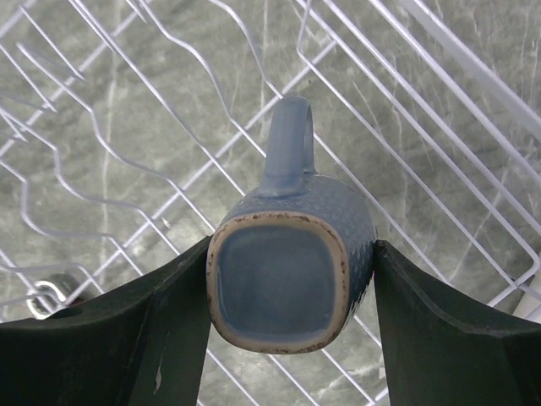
Of the point at column 461, row 266 and the point at column 22, row 240, the one nearer the lens is the point at column 461, row 266.
The distance between the lens and the point at column 41, row 231 is 12.0 in.
Between the point at column 453, row 143 and the point at column 158, row 248, the nearer to the camera turns out to be the point at column 453, row 143.
The point at column 254, row 152 is at a depth of 10.6 in.
